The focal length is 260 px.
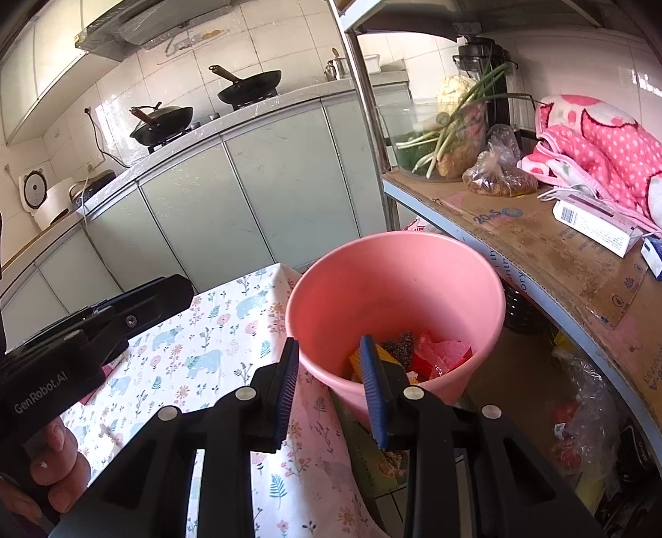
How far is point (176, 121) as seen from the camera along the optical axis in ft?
2.969

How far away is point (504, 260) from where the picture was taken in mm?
262

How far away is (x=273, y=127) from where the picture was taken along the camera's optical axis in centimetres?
86.0

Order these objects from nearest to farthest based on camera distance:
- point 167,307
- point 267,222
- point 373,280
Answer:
point 167,307
point 373,280
point 267,222

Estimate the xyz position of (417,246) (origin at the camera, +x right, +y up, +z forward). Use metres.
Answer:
(0.112, 0.029, 0.329)

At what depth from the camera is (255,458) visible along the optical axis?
0.590 ft

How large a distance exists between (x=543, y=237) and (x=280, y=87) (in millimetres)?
1491

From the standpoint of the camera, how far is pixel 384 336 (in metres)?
0.403

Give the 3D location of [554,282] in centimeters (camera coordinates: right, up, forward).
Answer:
(22.3, -1.2, 19.3)

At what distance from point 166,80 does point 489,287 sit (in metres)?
1.735

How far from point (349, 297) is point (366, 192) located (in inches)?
32.11

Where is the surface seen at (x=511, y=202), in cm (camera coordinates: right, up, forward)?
(26.9, 10.0, 31.8)

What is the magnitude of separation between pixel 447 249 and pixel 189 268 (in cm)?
107.5

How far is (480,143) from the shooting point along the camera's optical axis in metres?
0.384

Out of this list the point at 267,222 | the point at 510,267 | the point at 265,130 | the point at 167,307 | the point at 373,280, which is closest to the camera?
the point at 167,307

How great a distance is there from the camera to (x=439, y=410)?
0.068 meters

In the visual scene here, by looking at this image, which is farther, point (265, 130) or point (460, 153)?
point (265, 130)

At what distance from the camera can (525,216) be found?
28.1cm

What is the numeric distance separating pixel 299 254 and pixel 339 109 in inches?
25.23

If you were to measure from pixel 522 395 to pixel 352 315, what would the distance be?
39.3 centimetres

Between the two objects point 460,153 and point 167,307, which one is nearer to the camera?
point 167,307

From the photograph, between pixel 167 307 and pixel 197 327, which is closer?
pixel 167 307

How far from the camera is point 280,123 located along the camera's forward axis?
33.77 inches
